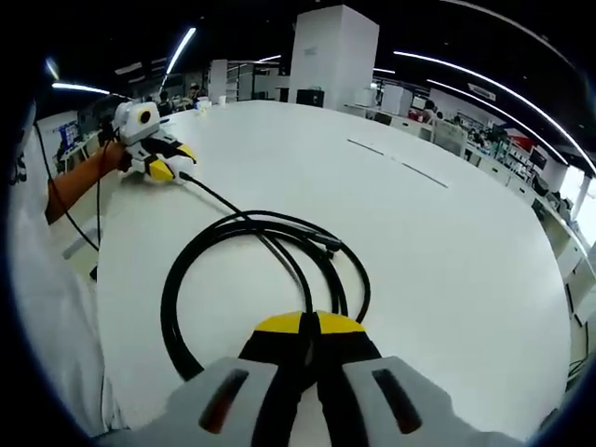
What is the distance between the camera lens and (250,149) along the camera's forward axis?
39.0 cm

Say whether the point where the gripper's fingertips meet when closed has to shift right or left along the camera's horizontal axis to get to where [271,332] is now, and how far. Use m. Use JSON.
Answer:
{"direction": "left", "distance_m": 0.029}

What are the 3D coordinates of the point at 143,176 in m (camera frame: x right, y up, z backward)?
(-0.333, 0.104, -0.282)

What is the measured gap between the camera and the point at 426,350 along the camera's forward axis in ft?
0.358

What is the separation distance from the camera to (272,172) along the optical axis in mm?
303

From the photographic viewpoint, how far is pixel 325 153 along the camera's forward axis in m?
0.403

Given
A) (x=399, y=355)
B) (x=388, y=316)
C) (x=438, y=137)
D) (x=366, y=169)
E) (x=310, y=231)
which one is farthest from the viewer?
(x=438, y=137)

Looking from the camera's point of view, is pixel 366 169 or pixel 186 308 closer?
pixel 186 308

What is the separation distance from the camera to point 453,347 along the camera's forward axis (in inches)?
4.21

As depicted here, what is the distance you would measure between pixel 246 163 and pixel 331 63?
10.198 feet

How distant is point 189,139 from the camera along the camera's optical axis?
47.3 centimetres

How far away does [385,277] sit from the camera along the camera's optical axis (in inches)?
6.49

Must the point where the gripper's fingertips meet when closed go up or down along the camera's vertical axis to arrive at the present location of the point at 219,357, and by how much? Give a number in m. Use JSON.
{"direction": "down", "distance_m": 0.030}

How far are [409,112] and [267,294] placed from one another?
3.042 meters

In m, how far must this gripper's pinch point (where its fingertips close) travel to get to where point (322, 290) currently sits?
0.024

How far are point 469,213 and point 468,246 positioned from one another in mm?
122

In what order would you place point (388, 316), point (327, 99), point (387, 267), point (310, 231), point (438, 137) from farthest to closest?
point (327, 99)
point (438, 137)
point (310, 231)
point (387, 267)
point (388, 316)

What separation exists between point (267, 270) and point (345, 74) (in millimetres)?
3394

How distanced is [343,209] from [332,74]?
3147 mm

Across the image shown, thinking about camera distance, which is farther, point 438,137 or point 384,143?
point 438,137

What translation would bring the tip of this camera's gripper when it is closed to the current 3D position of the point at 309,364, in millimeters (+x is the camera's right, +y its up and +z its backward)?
(-11, -32, 24)

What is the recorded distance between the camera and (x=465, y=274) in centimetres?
16.9

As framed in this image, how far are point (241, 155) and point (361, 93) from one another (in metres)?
2.770

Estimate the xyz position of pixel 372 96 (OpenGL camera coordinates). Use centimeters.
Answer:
(90.0, 187.5, -224.1)

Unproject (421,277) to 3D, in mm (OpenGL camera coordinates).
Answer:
(110, -48, -166)

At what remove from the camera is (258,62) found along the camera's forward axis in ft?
16.403

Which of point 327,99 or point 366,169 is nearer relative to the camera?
point 366,169
